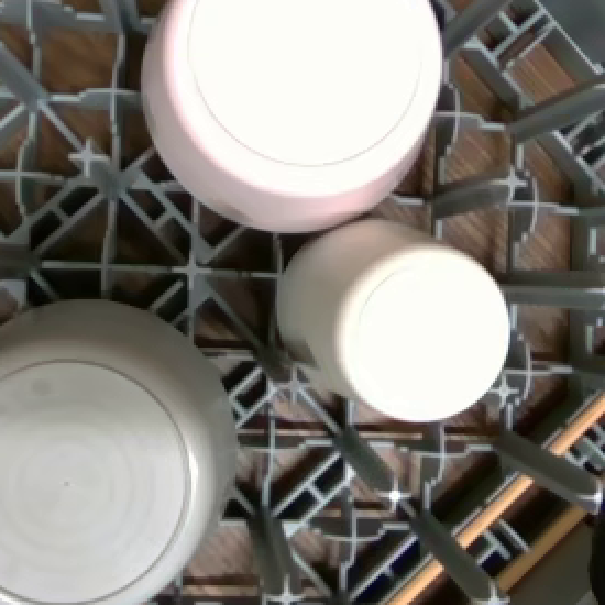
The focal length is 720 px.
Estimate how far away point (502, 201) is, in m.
0.260
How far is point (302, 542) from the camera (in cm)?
32.5
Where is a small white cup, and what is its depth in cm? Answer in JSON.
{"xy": [392, 306], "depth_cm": 22.4}
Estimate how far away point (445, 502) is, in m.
0.335
